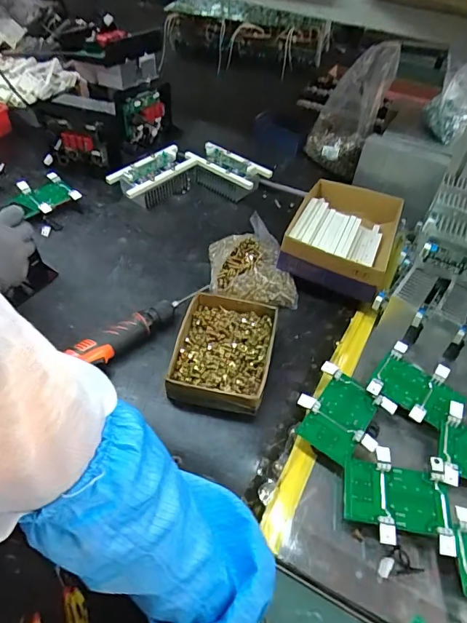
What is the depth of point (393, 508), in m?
0.49
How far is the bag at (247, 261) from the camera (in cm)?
74.9
